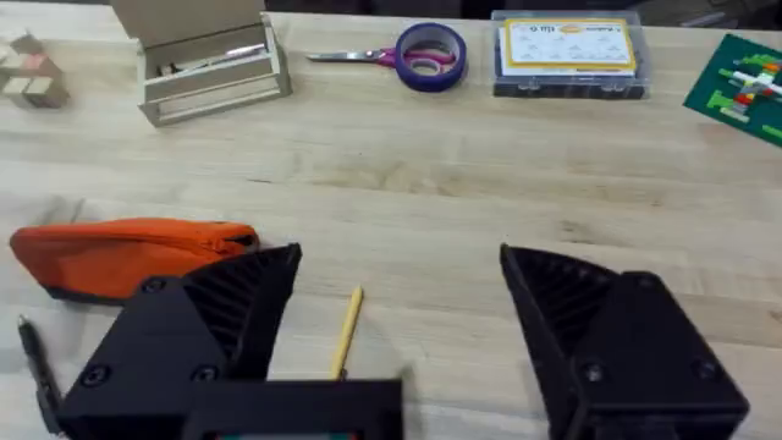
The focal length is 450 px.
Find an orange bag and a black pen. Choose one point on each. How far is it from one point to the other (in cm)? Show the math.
Orange bag: pixel (91, 260), depth ≈ 42.7 cm
Black pen: pixel (47, 392), depth ≈ 42.6 cm
Gap in the image plane ≈ 13.2 cm
Depth gap = 42.7 − 42.6 = 0.1 cm
Distance = √(gap in the image plane² + depth gap²) = √(13.2² + 0.1²) = 13.2 cm
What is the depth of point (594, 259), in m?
0.468
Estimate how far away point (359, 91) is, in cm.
61.1
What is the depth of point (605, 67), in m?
0.555
